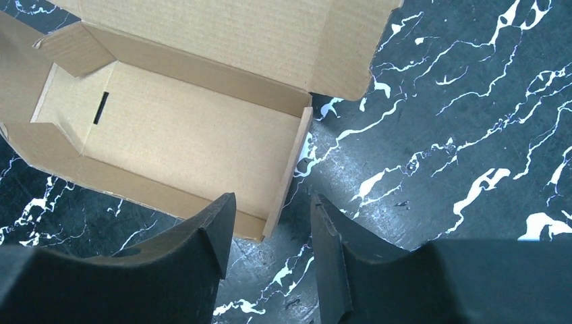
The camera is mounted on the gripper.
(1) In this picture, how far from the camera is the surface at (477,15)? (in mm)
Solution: Looks like 230 millimeters.
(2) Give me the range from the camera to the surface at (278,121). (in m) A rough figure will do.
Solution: Close to 0.24 meters.
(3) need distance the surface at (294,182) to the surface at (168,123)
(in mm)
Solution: roughly 119 millimeters
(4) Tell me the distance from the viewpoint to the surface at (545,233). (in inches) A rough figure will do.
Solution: I'd say 9 inches.
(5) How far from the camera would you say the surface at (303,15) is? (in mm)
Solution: 161 millimeters from the camera.
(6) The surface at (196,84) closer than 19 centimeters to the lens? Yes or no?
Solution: no
